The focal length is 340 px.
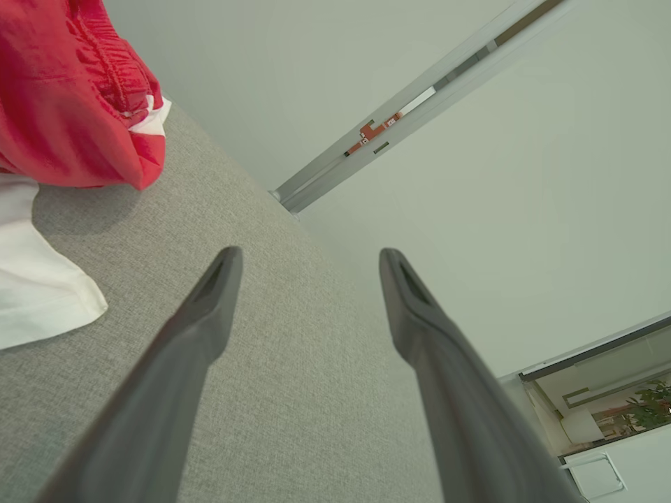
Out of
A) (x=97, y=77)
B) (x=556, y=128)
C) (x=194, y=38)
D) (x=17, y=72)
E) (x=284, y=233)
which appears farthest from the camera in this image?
(x=556, y=128)

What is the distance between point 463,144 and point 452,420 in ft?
2.455

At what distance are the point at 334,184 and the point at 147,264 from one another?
586mm

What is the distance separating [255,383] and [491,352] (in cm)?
109.1

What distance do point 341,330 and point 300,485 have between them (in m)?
0.176

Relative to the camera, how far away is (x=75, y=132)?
13.9 cm

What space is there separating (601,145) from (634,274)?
0.437 meters

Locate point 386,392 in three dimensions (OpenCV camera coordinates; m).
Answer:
(0.059, 0.164, 0.410)

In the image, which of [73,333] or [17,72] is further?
[73,333]

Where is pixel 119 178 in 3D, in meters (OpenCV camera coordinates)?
(-0.122, -0.041, 0.180)

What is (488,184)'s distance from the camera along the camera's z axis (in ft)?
2.579

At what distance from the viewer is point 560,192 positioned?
80.5cm

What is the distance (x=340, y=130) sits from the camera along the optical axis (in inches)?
27.66

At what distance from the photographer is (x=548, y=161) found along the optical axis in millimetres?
757

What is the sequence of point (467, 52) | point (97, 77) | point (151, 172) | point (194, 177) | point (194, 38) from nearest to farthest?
point (97, 77) → point (151, 172) → point (194, 177) → point (194, 38) → point (467, 52)

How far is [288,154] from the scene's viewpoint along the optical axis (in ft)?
2.384

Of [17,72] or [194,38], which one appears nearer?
[17,72]

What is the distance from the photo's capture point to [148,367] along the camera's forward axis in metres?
0.063

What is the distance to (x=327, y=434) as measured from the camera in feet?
0.940

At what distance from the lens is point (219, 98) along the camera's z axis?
648 millimetres

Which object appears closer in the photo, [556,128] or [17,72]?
[17,72]

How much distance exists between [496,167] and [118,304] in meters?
0.770

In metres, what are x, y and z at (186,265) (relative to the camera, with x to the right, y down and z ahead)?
(-0.112, 0.011, 0.249)
